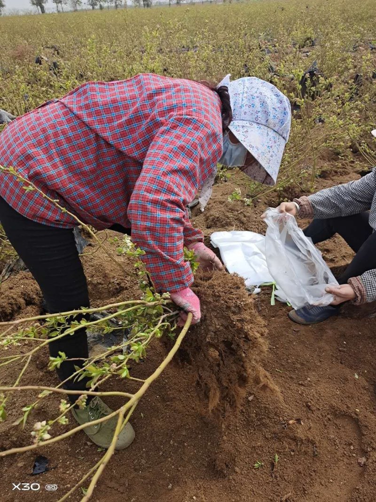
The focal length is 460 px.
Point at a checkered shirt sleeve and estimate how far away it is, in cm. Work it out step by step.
Pixel: (171, 197)
Edges: (156, 286), (186, 116)
Apparent size = √((186 − 156)² + (286 − 116)²) = 173 px
Physical size ≈ 43.9 cm
Depth = focal length × physical size ÷ apparent size = 460 × 43.9 ÷ 173 = 116.7 cm
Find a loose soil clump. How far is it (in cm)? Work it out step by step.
Pixel: (223, 343)
Edges: (220, 418), (226, 274)
Apparent size = √((226 − 220)² + (418 − 274)²) = 144 px
Physical size ≈ 44.9 cm
Depth = focal length × physical size ÷ apparent size = 460 × 44.9 ÷ 144 = 143.4 cm
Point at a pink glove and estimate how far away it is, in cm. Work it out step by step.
Pixel: (187, 305)
Edges: (181, 290), (193, 323)
Apparent size = √((193 − 181)² + (323 − 290)²) = 35 px
Physical size ≈ 10.0 cm
Depth = focal length × physical size ÷ apparent size = 460 × 10.0 ÷ 35 = 131.4 cm
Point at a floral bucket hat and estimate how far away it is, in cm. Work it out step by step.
Pixel: (260, 124)
Edges: (249, 77), (273, 184)
Apparent size = √((273 − 249)² + (184 − 77)²) = 110 px
Physical size ≈ 31.7 cm
Depth = focal length × physical size ÷ apparent size = 460 × 31.7 ÷ 110 = 132.6 cm
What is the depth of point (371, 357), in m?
1.85
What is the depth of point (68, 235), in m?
1.38
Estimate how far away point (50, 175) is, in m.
1.25
